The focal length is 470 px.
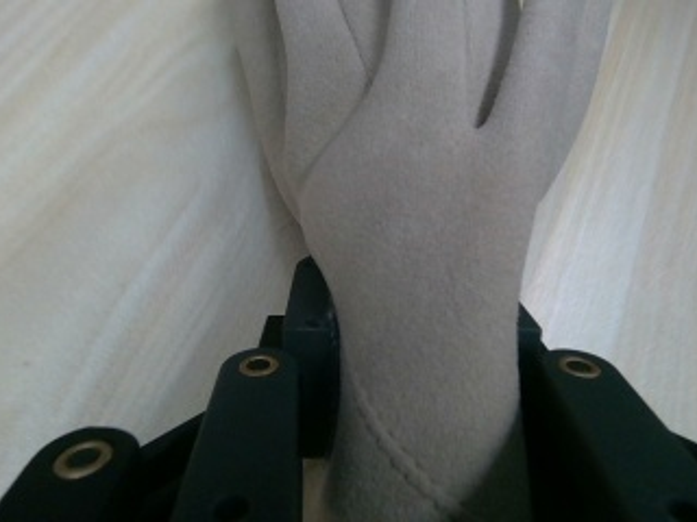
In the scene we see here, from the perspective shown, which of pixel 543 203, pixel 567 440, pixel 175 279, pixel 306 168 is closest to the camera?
pixel 567 440

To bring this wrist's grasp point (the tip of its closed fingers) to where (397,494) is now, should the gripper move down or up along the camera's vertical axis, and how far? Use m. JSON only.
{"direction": "down", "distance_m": 0.027}

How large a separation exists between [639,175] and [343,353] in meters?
0.134

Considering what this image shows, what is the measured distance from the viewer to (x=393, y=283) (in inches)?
3.20

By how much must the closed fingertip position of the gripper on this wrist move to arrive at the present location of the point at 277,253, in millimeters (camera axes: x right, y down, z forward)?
(-29, -10, 19)

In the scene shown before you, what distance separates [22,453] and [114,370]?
26 millimetres

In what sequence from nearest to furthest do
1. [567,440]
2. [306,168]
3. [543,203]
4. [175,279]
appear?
[567,440], [306,168], [175,279], [543,203]

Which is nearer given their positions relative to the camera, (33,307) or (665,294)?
(33,307)

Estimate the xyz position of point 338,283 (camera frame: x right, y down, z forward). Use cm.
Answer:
(-0.2, 0.4, 8.5)

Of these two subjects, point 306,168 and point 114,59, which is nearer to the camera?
point 306,168

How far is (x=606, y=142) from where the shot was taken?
0.161m

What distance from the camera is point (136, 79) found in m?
0.144

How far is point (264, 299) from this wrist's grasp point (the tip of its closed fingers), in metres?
0.036

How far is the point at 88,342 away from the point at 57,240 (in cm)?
3.0

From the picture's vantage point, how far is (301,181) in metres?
0.101

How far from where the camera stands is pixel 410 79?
93 mm

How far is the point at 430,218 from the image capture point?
85 millimetres

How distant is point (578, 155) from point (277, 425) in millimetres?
141

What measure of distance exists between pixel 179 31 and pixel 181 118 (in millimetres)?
33

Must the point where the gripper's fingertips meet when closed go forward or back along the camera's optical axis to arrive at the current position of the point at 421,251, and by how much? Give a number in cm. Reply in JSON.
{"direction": "back", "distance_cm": 3.1}

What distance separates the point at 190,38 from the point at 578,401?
0.494ft

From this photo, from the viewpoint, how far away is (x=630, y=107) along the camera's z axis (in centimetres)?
16.7

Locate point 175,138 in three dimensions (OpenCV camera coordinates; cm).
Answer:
(-5.1, -3.6, 14.0)

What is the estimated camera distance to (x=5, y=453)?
10.9cm

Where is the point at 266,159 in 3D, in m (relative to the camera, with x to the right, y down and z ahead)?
(-0.024, -0.030, 0.141)

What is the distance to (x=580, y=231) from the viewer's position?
0.148 meters

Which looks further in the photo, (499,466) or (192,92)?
(192,92)
